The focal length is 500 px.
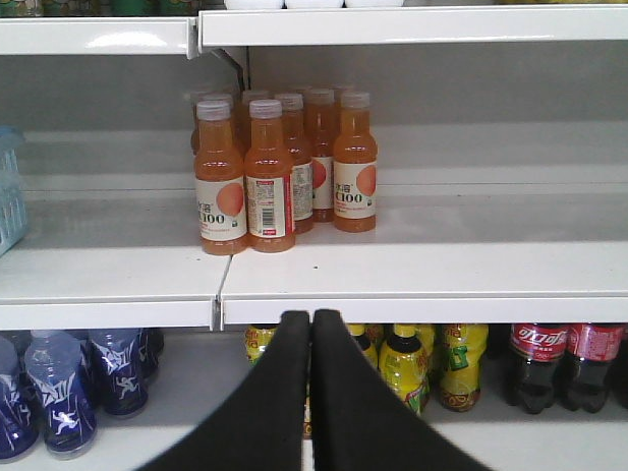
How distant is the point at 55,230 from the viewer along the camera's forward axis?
2.467 feet

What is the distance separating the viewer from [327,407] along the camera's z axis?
8.0cm

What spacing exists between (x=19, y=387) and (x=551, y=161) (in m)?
0.90

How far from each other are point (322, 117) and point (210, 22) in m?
0.30

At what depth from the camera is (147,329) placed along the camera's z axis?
851mm

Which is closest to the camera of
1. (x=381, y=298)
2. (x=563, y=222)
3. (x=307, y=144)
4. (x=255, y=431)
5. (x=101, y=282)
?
(x=255, y=431)

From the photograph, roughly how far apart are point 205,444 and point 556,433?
0.85 m

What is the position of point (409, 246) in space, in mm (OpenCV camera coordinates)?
(130, 15, 691)

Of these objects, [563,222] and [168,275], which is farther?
[563,222]

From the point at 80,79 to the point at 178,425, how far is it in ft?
1.88

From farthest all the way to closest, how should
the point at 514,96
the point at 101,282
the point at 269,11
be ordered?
the point at 514,96 → the point at 101,282 → the point at 269,11

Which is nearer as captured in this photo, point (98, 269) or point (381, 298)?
point (381, 298)

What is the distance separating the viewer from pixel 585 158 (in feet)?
2.83

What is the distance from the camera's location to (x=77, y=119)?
83.5 cm

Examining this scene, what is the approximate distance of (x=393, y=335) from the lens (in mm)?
694

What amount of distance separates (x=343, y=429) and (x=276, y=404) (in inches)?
0.48

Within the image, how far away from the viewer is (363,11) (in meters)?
0.44

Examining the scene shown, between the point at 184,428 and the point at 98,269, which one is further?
the point at 184,428

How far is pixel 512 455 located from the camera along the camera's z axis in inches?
29.14

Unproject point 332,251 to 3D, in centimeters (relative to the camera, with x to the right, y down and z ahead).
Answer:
(2.4, 2.2, 68.1)

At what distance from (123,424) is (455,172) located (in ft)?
2.23

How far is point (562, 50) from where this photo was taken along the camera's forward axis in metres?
0.80

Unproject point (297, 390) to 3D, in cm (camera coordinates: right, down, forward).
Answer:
(-0.3, 2.5, 8.3)
